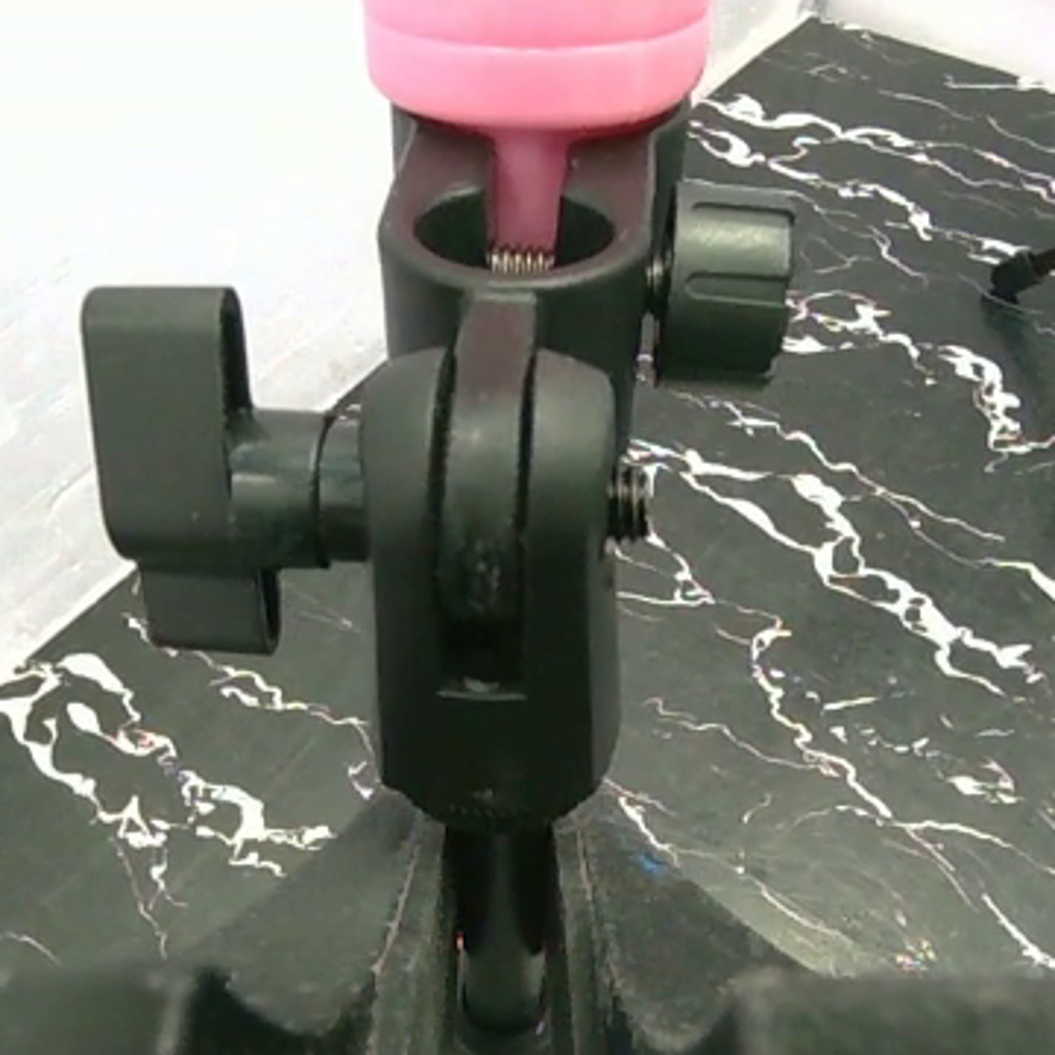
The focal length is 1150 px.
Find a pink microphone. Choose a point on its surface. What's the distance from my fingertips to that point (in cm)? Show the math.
Where the fingertips would meet: at (503, 765), depth ≈ 14.9 cm
Pink microphone: at (534, 30), depth ≈ 9.1 cm
Ahead = object depth - fingertip depth = 9.1 - 14.9 = -5.8 cm
Right of the fingertips ≈ 0.3 cm
Down from the fingertips ≈ -6.5 cm
Straight-line distance = √(ahead² + right² + down²) = √((-5.8)² + 0.3² + (-6.5)²) = 8.7 cm
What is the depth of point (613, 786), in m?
0.36
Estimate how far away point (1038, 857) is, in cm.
34.7
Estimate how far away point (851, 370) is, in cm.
48.3
